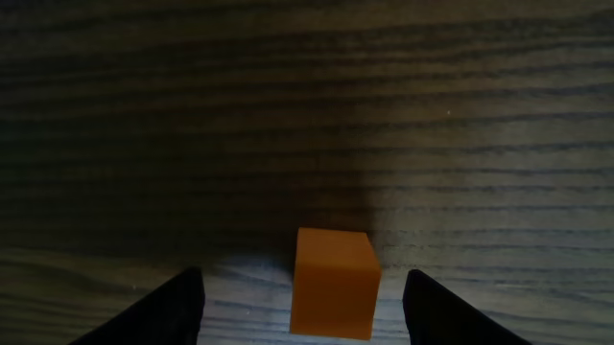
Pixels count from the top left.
Operator: Tell me whether the orange cube at x=333, y=284 is above or below the gripper axis in the wrist view, and how far.
Robot: It's 0.4 centimeters up.
Operator: What lateral offset do the fingertips have to make up to be aligned with the orange cube at x=333, y=284?
Robot: Roughly 1.0 centimeters to the right.
